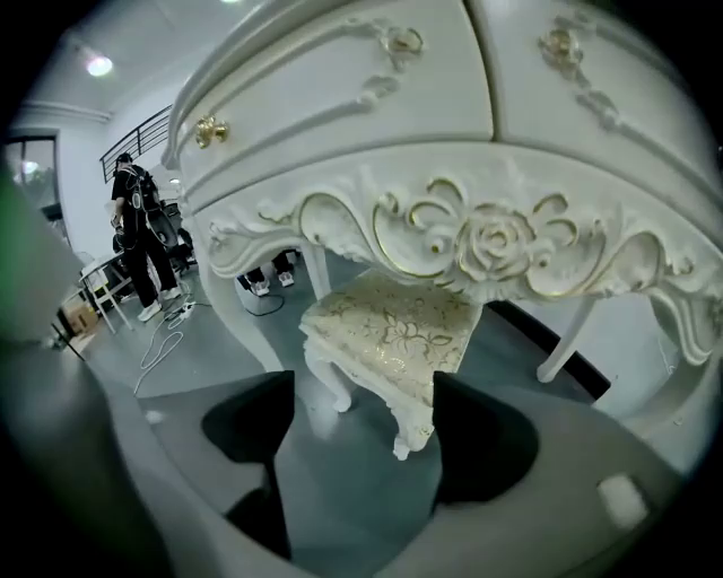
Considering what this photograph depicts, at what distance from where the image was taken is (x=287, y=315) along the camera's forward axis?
95.3 cm

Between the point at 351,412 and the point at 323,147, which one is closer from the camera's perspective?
the point at 323,147

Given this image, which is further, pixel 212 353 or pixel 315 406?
pixel 212 353

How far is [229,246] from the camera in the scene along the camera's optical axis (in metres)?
0.16

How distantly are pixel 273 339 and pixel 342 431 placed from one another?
1.846 feet

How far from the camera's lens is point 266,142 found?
0.305ft

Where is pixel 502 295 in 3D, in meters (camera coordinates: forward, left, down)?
(0.080, -0.079, 0.004)

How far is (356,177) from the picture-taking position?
0.288 feet

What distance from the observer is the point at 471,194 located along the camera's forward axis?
66 millimetres

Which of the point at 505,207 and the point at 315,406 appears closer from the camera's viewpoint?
the point at 505,207

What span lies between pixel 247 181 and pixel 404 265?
0.478 feet

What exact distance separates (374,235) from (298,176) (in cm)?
6.8

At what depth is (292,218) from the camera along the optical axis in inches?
4.53

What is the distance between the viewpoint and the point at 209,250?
17.7 cm

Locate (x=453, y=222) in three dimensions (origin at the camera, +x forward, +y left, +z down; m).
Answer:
(0.075, -0.046, -0.032)

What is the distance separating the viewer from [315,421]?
47.0cm

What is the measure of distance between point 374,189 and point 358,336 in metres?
0.19
